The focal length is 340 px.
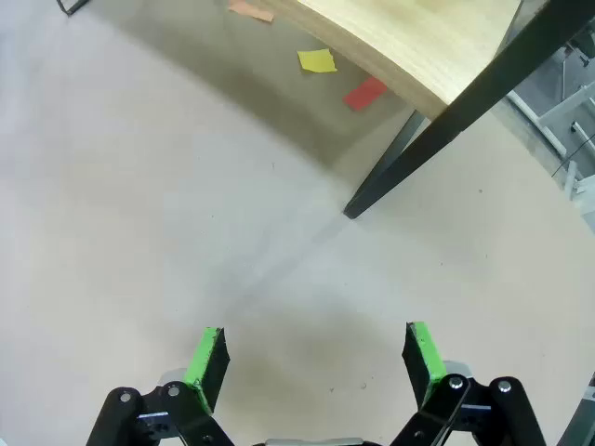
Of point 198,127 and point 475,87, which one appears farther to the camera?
point 198,127

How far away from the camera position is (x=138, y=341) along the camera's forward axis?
0.758ft

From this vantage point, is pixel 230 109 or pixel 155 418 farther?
pixel 230 109

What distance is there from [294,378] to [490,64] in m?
0.236

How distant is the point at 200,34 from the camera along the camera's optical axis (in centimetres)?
28.3

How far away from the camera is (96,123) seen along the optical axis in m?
0.255

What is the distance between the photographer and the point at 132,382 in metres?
0.225

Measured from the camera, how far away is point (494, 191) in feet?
0.950

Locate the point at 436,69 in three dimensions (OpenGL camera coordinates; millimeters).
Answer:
(56, 63, -114)

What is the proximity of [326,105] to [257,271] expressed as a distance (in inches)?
6.13

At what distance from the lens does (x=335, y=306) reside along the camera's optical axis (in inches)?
9.96

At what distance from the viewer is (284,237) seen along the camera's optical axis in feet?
0.845

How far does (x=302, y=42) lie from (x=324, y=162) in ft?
0.427

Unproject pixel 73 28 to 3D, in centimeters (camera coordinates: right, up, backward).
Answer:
(-24.9, 22.8, -26.9)

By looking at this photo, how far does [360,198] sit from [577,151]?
1.875m

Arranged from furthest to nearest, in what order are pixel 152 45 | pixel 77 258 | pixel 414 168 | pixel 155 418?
pixel 152 45 → pixel 77 258 → pixel 414 168 → pixel 155 418

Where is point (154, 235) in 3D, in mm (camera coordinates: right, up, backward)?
(-109, -4, -246)

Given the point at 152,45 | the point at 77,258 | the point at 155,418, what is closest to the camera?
the point at 155,418

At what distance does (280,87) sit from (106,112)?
160 mm

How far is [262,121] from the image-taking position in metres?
0.272

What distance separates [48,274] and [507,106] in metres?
1.846

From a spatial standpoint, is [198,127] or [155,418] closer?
[155,418]

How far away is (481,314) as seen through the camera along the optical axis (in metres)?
0.266
